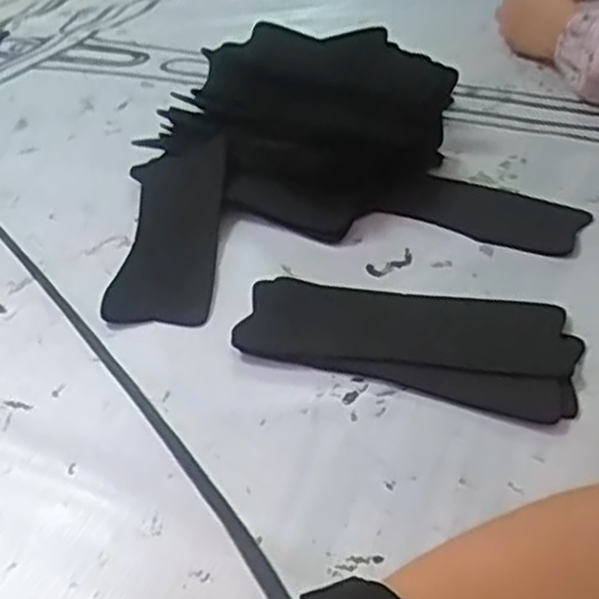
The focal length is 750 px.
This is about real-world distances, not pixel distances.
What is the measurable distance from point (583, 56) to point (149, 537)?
60.9 cm

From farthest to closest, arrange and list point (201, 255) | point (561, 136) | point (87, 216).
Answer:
point (561, 136), point (87, 216), point (201, 255)

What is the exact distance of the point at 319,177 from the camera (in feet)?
1.85

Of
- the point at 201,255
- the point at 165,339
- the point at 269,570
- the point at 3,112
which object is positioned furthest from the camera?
the point at 3,112

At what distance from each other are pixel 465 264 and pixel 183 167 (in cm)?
24.6

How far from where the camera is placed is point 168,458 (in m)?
0.39

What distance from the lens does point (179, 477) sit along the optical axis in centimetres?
38.2

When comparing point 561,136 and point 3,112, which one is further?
point 3,112

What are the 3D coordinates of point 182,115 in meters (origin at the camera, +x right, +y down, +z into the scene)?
(-0.103, -0.162, 0.665)

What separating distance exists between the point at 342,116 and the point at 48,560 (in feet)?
1.26

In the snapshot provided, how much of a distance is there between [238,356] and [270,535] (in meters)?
0.13

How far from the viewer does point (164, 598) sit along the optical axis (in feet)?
1.08

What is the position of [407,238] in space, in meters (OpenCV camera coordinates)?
(0.079, -0.044, 0.547)

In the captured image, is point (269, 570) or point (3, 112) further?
point (3, 112)

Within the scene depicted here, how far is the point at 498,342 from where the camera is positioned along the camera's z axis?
0.44 m

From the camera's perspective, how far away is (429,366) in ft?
1.41

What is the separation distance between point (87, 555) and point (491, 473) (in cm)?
19.7

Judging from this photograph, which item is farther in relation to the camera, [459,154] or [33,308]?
[459,154]

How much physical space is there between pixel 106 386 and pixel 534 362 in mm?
246

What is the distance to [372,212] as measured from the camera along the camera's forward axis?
570mm

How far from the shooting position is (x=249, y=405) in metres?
0.42

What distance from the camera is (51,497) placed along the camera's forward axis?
376 mm

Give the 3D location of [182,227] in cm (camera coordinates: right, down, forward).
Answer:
(-8.9, -5.4, 57.1)
